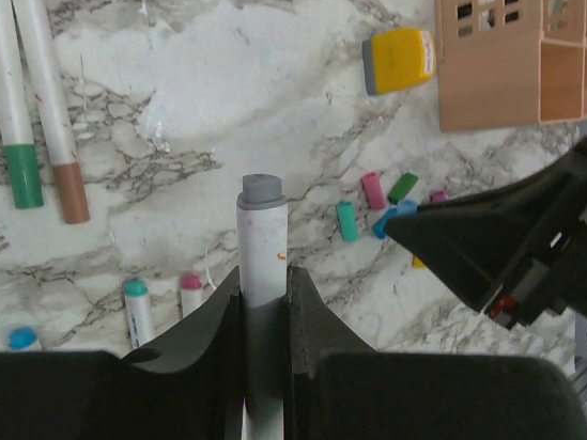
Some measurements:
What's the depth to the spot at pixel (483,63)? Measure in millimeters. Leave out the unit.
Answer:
350
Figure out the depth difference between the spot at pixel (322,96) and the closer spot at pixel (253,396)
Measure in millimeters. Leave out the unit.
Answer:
193
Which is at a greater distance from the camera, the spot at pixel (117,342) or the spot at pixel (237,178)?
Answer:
spot at pixel (237,178)
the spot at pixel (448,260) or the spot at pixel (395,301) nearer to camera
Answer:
spot at pixel (448,260)
